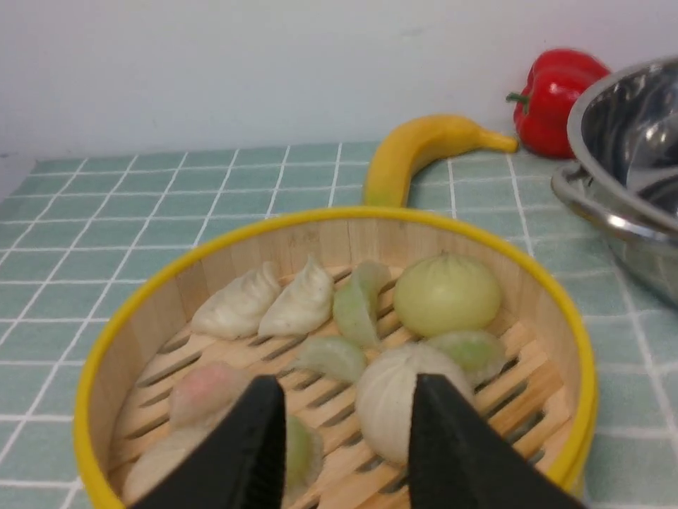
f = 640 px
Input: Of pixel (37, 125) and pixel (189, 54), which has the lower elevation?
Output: Pixel (37, 125)
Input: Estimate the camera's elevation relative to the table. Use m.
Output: 0.255 m
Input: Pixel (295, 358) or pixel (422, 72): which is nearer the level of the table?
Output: Pixel (295, 358)
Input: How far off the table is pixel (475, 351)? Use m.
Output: 0.036 m
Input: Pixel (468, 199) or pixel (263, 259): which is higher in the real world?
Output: Pixel (263, 259)
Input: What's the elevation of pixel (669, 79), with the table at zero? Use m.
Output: 0.079 m
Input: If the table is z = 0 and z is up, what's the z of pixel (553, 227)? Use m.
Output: 0.000 m
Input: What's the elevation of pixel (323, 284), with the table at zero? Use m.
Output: 0.028 m
